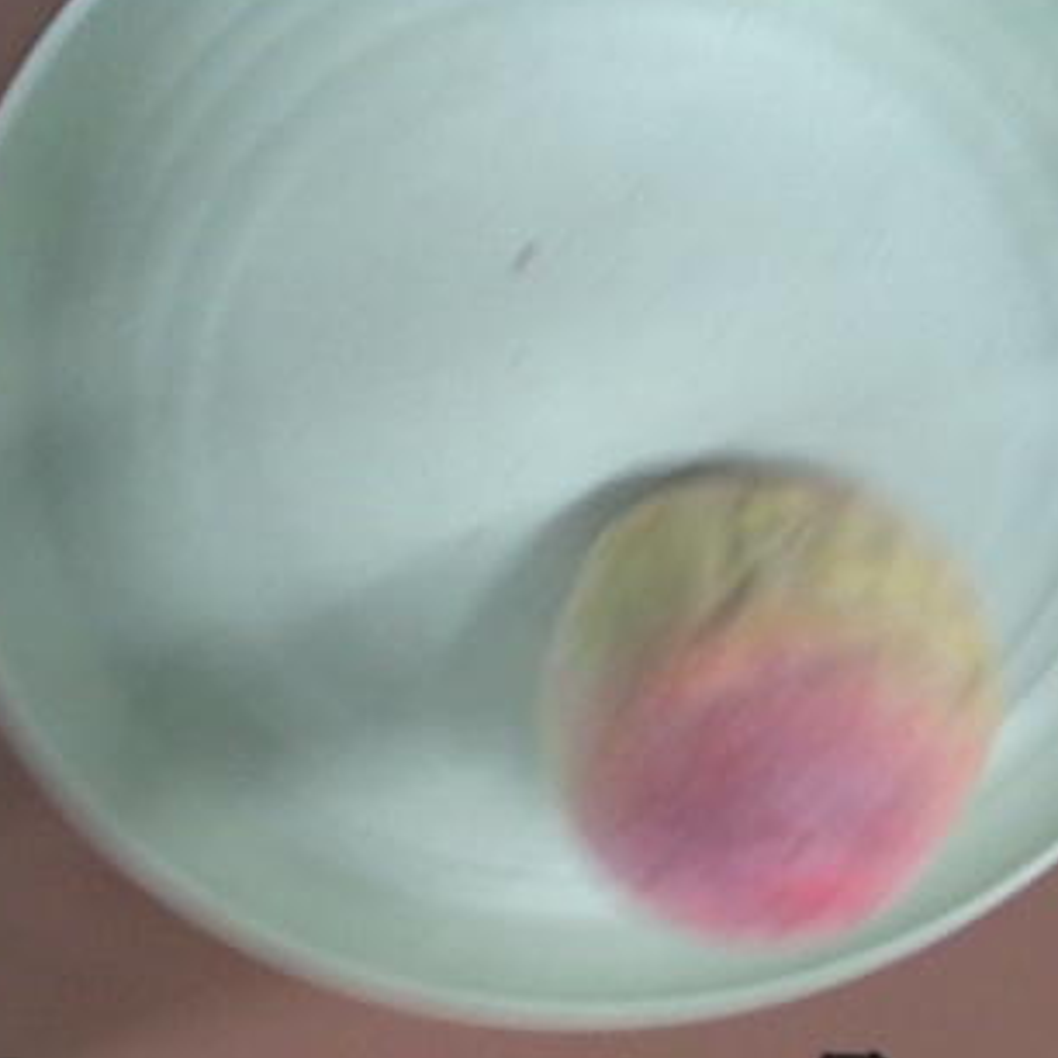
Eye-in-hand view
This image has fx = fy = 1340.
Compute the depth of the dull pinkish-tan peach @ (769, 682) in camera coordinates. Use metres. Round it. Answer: 0.22 m
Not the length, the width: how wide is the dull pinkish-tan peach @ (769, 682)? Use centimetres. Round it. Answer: 8 cm
